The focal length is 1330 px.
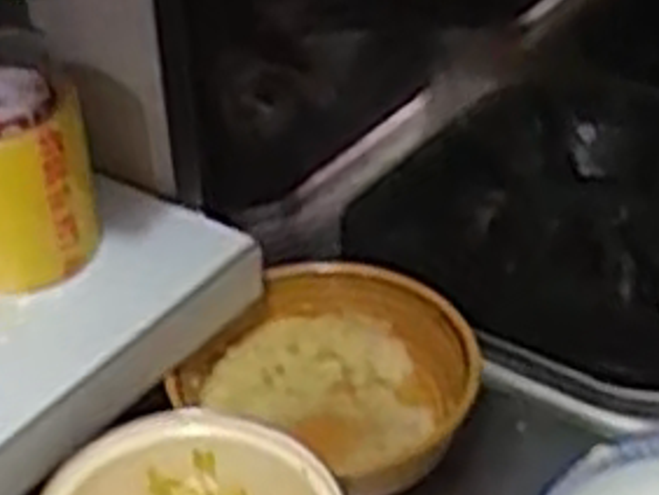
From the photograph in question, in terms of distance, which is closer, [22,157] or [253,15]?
[22,157]

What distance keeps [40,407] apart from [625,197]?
1.687 ft

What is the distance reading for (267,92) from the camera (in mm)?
1073

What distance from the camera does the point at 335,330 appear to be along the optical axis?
82.1cm

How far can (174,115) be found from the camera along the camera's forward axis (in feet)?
2.463

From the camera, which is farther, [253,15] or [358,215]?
[253,15]

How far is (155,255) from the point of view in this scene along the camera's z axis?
77.0 cm

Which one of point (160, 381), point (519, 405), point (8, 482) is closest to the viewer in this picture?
point (8, 482)

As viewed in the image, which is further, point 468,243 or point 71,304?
point 468,243

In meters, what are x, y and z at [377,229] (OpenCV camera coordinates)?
(0.032, -0.012, 0.925)

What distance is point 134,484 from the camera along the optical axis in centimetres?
69.0

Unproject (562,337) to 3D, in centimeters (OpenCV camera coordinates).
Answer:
(14.6, 5.8, 85.9)

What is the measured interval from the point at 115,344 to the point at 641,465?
0.285 metres

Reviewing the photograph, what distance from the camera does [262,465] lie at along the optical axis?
687mm

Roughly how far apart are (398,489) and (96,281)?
206mm

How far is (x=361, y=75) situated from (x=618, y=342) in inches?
12.83

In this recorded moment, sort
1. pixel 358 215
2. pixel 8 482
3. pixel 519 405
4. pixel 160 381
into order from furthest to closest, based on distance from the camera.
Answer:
pixel 358 215 > pixel 519 405 > pixel 160 381 > pixel 8 482

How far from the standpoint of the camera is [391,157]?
104.3 centimetres

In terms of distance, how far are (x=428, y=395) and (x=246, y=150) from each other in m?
0.380

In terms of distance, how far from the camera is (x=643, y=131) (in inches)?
40.72

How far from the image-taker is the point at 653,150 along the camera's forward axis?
103.1 cm

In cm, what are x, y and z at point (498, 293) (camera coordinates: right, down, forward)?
(10.9, 3.0, 87.9)

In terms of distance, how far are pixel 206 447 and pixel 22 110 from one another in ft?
0.676
